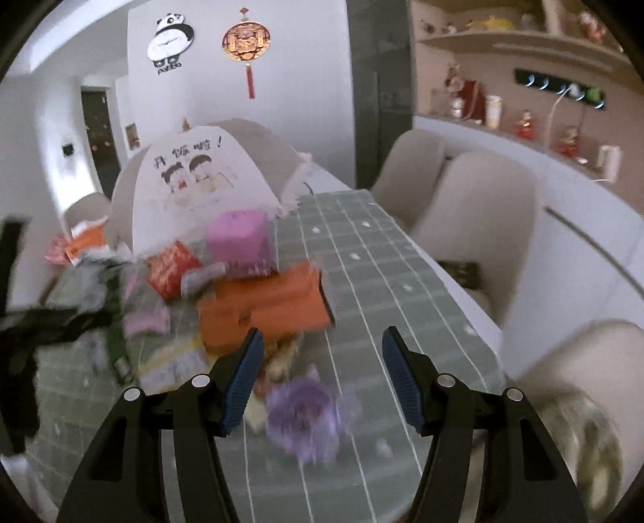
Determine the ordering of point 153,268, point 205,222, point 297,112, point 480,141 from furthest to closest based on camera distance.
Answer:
point 297,112, point 480,141, point 205,222, point 153,268

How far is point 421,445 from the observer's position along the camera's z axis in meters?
0.175

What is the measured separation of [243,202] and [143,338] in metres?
0.359

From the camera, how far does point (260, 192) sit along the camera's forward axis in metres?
0.537

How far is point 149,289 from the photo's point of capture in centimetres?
37.0

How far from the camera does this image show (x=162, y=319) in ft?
1.023

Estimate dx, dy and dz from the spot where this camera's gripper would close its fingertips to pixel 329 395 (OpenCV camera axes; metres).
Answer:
(0.005, 0.071, 0.067)

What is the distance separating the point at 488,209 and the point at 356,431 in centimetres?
79.2

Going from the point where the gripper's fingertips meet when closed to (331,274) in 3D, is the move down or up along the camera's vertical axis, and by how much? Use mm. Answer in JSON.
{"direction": "up", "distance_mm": 30}

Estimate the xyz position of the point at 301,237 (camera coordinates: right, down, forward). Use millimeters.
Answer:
(-40, -64, 466)

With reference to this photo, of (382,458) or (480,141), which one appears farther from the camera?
(480,141)

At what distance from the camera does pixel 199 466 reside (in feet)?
0.132

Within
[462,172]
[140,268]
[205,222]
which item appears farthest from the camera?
[462,172]

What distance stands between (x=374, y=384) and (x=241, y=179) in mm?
494

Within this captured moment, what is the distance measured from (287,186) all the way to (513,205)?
697mm

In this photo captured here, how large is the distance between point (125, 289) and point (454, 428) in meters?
0.524

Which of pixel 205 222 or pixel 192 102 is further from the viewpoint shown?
pixel 192 102

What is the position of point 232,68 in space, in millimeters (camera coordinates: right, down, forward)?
(-697, -1568, 1361)

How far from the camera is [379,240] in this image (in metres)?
0.442

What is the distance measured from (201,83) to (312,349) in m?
2.114

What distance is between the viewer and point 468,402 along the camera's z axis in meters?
0.061

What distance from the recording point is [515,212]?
596 millimetres

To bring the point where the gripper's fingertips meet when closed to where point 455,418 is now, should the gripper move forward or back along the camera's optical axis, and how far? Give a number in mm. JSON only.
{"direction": "back", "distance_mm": 73}

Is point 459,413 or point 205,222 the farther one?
point 205,222

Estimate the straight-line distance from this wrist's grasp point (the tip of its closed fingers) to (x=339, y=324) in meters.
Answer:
0.175

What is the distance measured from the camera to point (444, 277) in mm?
354

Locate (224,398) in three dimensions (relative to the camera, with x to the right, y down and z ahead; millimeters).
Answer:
(-32, 42, 69)
